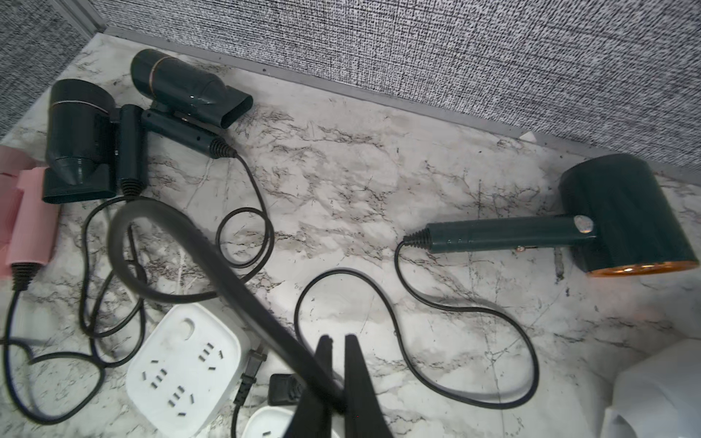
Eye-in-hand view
Work out which of point (401, 29) and the socket block near (182, 364) is closer to the camera.
A) point (401, 29)
B) the socket block near (182, 364)
=> B
How far away does the copper-ringed blow dryer near (614, 212) sit from the point where this was shot?
A) 257 millimetres
B) 130 millimetres
C) 506 millimetres
D) 66 millimetres
=> A
How far is point (370, 406) from where the picture was taken?
A) 135 millimetres
B) 632 millimetres
C) 62 millimetres
D) 292 millimetres
=> C
